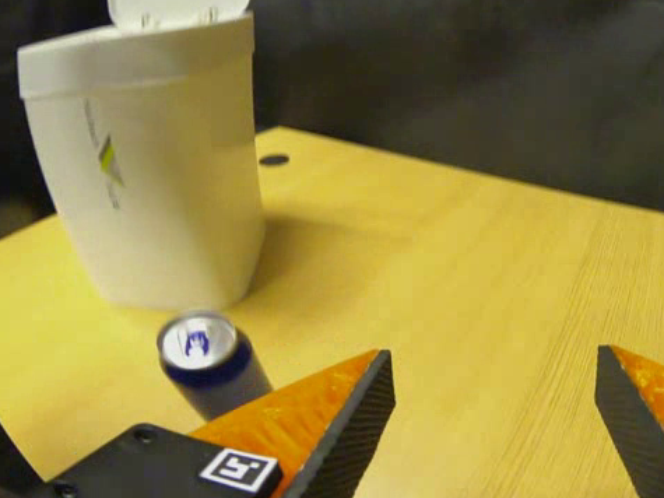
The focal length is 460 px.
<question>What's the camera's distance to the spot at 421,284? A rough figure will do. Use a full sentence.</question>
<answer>Relative to the camera, the spot at 421,284 sits at a depth of 44 cm.</answer>
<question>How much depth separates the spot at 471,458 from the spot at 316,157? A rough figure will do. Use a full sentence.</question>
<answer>The camera's distance to the spot at 316,157 is greater than its distance to the spot at 471,458 by 52 cm.</answer>
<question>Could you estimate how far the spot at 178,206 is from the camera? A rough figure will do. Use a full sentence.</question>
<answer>Relative to the camera, the spot at 178,206 sits at a depth of 37 cm.</answer>
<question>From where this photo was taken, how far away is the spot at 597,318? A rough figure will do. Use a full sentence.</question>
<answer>Relative to the camera, the spot at 597,318 sits at a depth of 36 cm.</answer>
